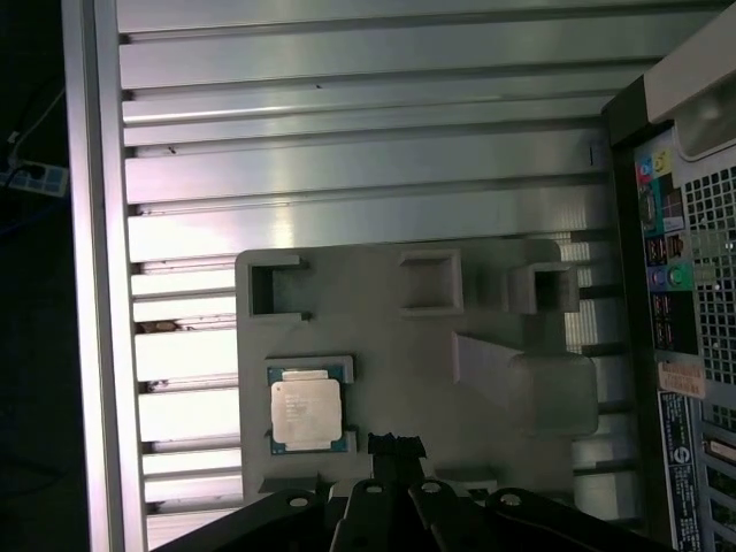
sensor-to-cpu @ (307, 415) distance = 28.2 centimeters
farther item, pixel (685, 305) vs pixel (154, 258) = pixel (154, 258)
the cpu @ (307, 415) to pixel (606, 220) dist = 24.1 centimeters
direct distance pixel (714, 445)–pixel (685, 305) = 8.6 centimeters
